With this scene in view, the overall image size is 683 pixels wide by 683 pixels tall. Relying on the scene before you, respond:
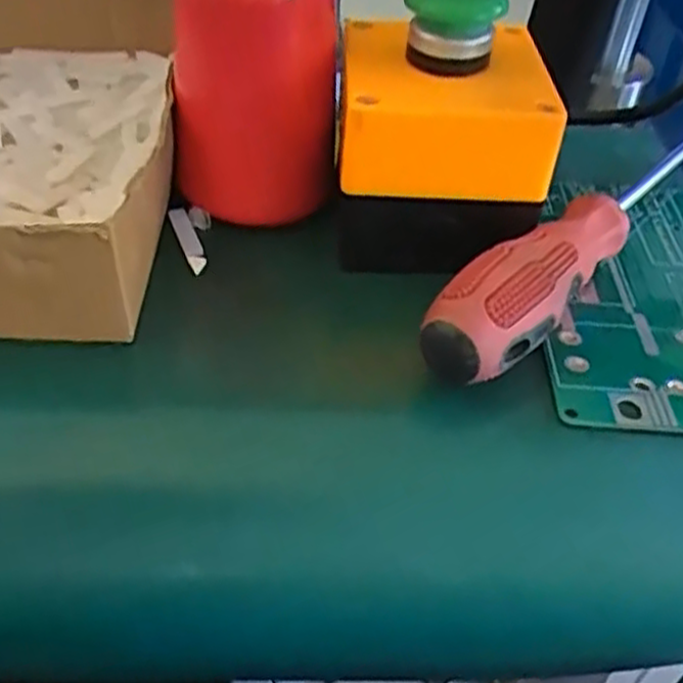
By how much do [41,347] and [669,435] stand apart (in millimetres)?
201

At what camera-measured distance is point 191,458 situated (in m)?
0.254

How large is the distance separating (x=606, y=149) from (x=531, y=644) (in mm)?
255

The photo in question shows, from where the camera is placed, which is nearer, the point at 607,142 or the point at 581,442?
the point at 581,442

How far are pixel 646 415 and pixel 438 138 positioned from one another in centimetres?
11.0

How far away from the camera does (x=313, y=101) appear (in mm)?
303

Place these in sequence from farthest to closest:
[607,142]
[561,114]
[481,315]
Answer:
[607,142]
[561,114]
[481,315]

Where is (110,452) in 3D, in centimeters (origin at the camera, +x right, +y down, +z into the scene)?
(-7.4, 3.6, 25.2)

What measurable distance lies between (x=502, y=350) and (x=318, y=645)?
0.365 ft

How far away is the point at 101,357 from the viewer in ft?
0.859

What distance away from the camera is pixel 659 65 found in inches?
39.57

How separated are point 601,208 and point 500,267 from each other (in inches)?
2.69

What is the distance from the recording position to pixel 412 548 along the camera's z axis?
0.243 meters

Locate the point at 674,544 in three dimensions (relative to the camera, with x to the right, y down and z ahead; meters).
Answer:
(0.100, 0.061, 0.243)

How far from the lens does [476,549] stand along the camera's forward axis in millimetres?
243

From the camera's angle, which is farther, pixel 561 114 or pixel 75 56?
pixel 75 56

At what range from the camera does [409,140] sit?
0.862 feet

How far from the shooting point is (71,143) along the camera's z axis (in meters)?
0.357

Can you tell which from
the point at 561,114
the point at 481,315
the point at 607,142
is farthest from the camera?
the point at 607,142

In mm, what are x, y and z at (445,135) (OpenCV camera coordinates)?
(33, -67, 264)

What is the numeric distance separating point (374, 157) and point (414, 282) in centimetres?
5.1

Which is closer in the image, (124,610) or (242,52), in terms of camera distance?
(124,610)

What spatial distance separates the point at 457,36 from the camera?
0.925ft
